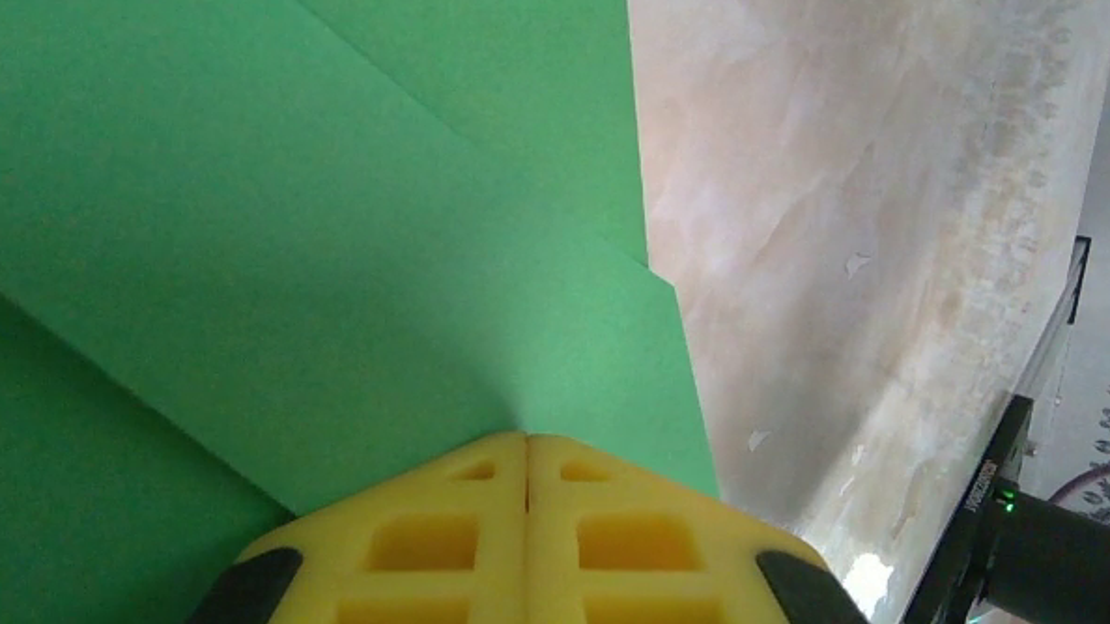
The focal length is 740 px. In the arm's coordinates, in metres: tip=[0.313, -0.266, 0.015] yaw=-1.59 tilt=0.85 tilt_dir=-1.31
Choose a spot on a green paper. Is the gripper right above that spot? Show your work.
Green paper: pixel (309, 180)
Spot straight below the gripper: (512, 465)
Gap right in the image: about -0.028 m
Gap up in the image: about 0.042 m
Image right, in the arm's axes = (cos(yaw), sin(yaw)) = (cos(-1.59), sin(-1.59)) = (-0.019, -1.000)
Image up, in the arm's axes = (-sin(yaw), cos(yaw)) = (1.000, -0.019)
Move = gap right * image right + gap up * image up = -0.028 * (-0.019, -1.000) + 0.042 * (1.000, -0.019) = (0.043, 0.027) m
Goal = tip + move = (0.313, -0.266) + (0.043, 0.027) = (0.356, -0.239) m
Distance to move = sqrt(0.043^2 + 0.027^2) = 0.051 m
Lined up (within 0.02 m)? 0.051 >= 0.02, so no
